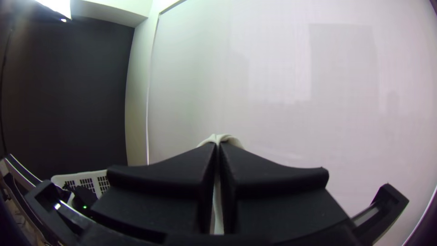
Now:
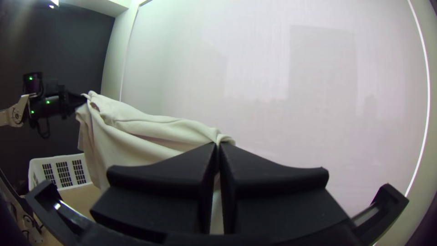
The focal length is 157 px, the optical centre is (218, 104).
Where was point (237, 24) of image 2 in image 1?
[274, 31]
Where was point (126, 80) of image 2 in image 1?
[152, 93]
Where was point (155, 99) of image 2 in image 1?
[186, 114]
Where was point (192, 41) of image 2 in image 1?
[224, 50]
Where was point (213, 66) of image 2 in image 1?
[251, 78]
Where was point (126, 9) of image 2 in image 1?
[146, 18]
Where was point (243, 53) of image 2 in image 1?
[284, 63]
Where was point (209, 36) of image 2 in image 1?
[243, 45]
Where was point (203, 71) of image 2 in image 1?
[240, 84]
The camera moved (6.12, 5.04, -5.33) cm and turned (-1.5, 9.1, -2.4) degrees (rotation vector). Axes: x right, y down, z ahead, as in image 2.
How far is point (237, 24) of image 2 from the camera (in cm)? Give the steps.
In image 1: (274, 31)
Lens distortion: too large to triangulate
Depth ≈ 60.7 cm
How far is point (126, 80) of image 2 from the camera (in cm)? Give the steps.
In image 1: (152, 93)
Lens distortion: too large to triangulate
Depth ≈ 100.3 cm
